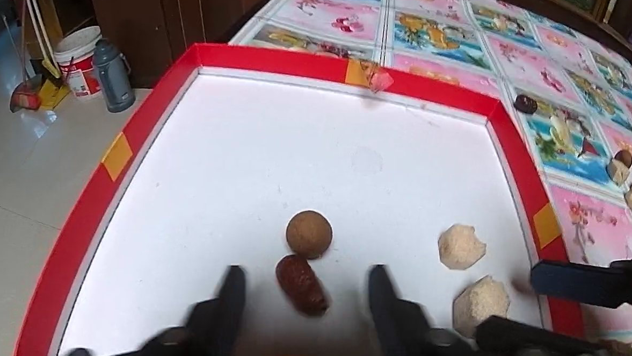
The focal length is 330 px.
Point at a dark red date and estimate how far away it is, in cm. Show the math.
Pixel: (297, 280)
Opposite edges: (286, 295), (317, 277)
Apparent span = √((317 - 286)² + (295 - 277)²) = 36 px
Real span ≈ 1.6 cm
Distance from the camera = focal length · real span / apparent span = 330 · 1.6 / 36 = 14.7 cm
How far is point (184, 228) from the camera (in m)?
0.164
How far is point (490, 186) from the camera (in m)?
0.206
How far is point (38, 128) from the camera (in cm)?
132.8
